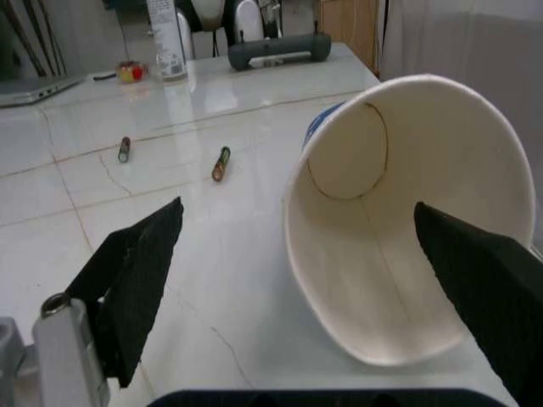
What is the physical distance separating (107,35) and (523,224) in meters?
2.75

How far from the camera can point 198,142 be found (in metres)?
0.32

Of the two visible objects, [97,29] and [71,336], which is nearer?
[71,336]

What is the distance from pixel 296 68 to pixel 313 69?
0.04m

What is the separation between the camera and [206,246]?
190 millimetres

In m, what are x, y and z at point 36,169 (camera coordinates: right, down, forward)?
(-0.276, -0.032, 0.324)

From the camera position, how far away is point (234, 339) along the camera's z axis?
5.42 inches

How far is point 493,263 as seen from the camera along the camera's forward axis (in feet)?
0.26

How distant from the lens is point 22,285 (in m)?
0.18

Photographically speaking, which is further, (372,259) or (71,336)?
(372,259)

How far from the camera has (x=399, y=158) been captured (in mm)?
176

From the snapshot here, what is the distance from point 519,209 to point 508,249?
0.03 m

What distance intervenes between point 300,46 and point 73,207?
454 millimetres

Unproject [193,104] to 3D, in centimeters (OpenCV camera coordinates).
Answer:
(-11.8, -12.0, 43.8)

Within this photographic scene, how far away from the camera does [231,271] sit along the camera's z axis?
6.73 inches

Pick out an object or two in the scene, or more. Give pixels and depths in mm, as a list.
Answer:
- paper cup (407, 212): 166 mm

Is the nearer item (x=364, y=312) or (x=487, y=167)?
(x=487, y=167)

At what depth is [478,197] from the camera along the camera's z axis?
0.12 meters
